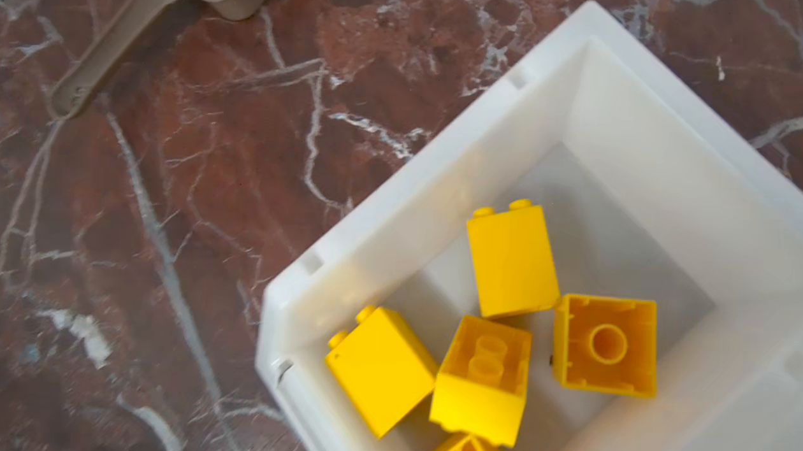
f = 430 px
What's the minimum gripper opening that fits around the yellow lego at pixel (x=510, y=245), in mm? 32
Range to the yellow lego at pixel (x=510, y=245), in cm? 17.7
